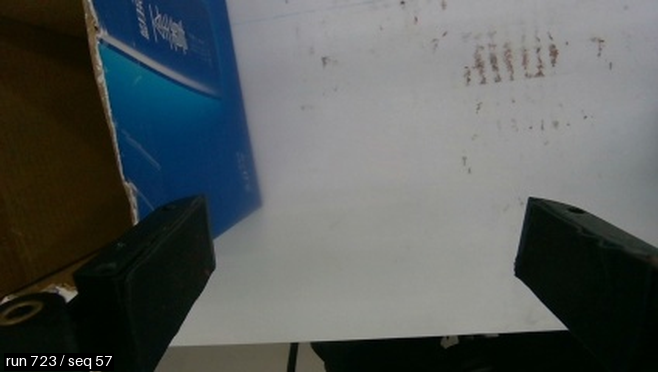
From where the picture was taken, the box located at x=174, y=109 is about 7 inches away.
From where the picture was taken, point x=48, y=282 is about 7 inches away.
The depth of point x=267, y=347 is 15 inches.
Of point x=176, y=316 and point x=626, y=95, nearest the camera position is point x=176, y=316.
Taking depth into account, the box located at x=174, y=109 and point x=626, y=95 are 13 inches apart.
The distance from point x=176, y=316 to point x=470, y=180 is 10 inches.
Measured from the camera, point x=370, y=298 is 12 inches away.
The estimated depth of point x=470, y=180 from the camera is 11 inches.
